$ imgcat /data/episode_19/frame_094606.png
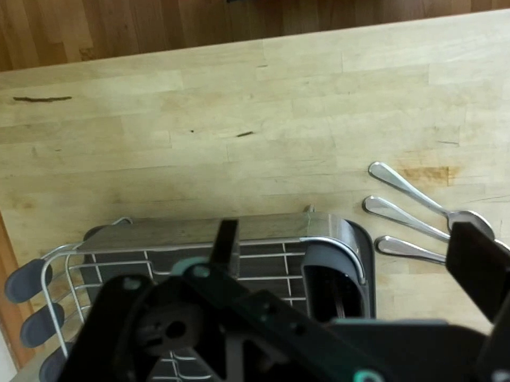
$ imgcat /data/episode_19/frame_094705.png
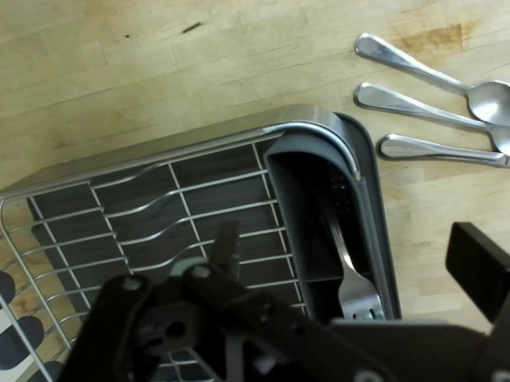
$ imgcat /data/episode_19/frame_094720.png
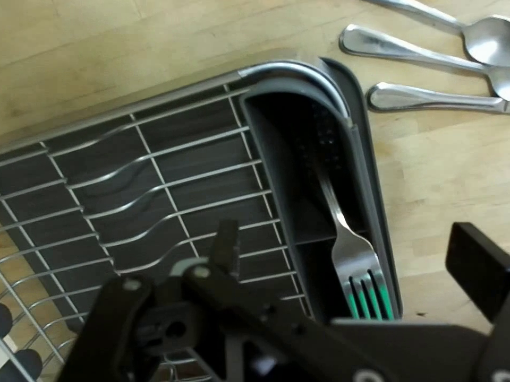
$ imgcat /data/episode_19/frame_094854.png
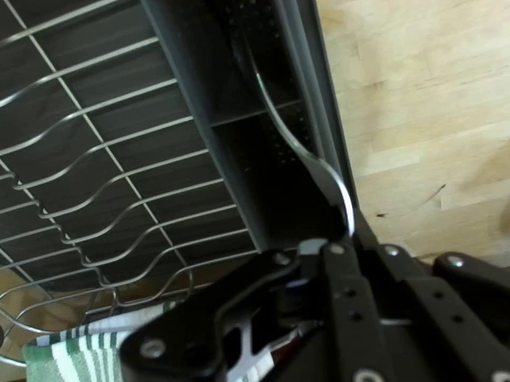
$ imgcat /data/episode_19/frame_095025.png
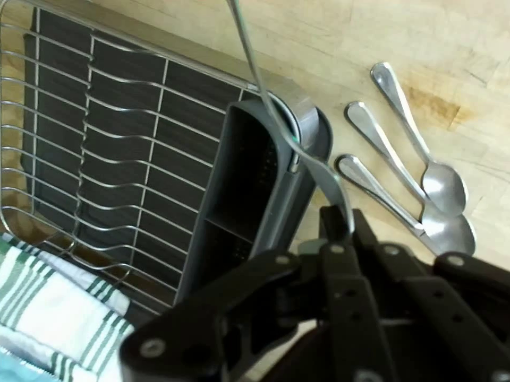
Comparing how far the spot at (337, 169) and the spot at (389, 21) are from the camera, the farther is the spot at (337, 169).
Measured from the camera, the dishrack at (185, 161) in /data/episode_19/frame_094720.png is 14 inches away.
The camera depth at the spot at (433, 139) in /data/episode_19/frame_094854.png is 14 inches.
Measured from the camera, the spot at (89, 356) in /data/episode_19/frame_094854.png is 14 inches away.
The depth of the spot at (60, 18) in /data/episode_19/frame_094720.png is 14 inches.
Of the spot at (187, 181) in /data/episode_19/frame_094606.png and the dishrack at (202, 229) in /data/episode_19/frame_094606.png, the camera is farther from the spot at (187, 181) in /data/episode_19/frame_094606.png.
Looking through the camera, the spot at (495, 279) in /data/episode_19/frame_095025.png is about 4 inches away.
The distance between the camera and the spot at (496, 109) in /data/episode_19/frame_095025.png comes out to 14 inches.
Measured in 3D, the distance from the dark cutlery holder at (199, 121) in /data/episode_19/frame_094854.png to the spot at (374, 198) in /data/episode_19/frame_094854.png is 11 inches.
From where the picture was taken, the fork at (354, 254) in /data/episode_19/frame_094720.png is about 9 inches away.
